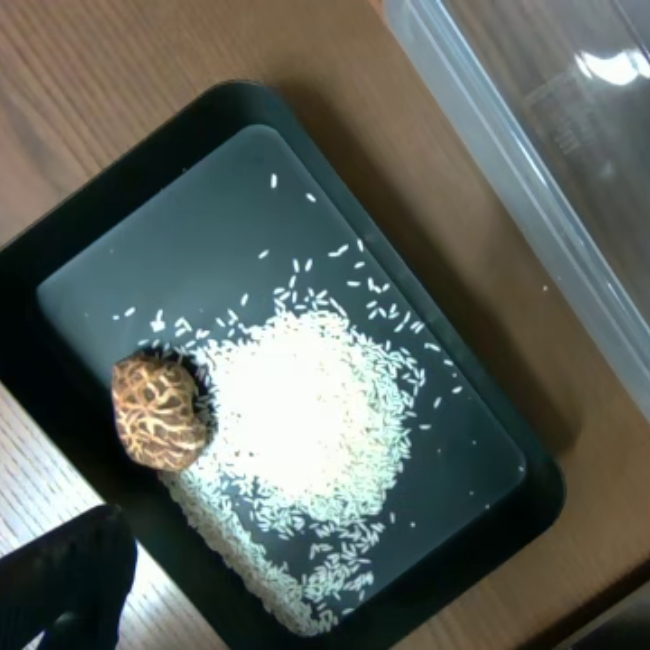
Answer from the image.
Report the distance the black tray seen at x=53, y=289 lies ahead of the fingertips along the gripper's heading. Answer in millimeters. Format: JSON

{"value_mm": 218}

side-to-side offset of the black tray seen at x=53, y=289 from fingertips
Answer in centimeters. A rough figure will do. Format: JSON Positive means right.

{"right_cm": -19}

